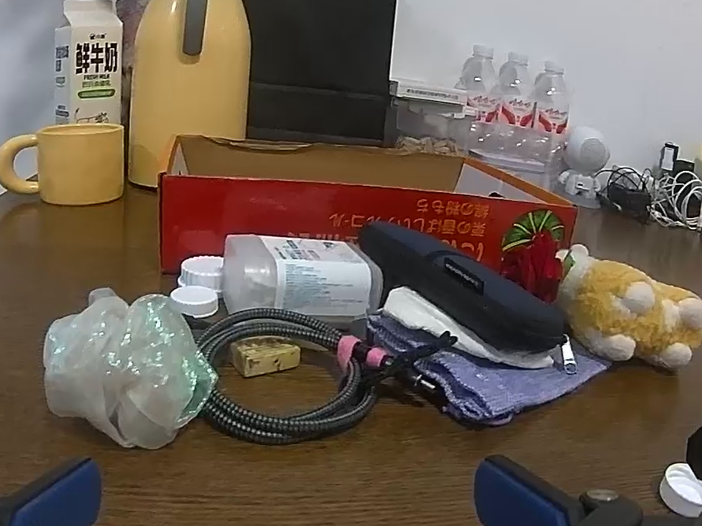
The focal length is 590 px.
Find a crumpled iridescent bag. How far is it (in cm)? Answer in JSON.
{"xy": [124, 368], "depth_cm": 21.3}
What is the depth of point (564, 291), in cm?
34.2
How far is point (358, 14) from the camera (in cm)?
70.4
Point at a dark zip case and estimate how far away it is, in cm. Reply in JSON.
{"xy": [458, 282], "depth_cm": 30.3}
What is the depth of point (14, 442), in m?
0.224
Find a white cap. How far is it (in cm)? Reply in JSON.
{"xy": [685, 489], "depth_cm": 20.4}
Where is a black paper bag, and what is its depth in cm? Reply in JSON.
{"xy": [317, 42], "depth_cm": 72.4}
